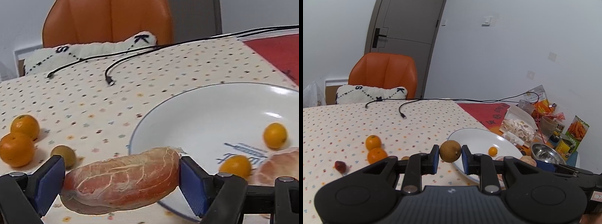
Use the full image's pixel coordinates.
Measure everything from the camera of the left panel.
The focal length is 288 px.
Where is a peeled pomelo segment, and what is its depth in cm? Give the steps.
Pixel: (122, 184)
Endpoints: (61, 198), (179, 170)
Apparent size = √((179 − 61)² + (198 − 170)²) = 121 px
Real size ≈ 5.5 cm
Distance = focal length × real size / apparent size = 288 × 5.5 / 121 = 13.1 cm
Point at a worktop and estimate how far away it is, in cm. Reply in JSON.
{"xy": [76, 108], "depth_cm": 43.1}
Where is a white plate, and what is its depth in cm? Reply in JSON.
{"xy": [191, 104], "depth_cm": 31.9}
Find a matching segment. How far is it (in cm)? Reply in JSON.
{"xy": [289, 163], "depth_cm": 20.9}
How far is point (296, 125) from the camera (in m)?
0.26
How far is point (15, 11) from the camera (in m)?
1.70
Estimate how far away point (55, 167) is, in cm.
11.5
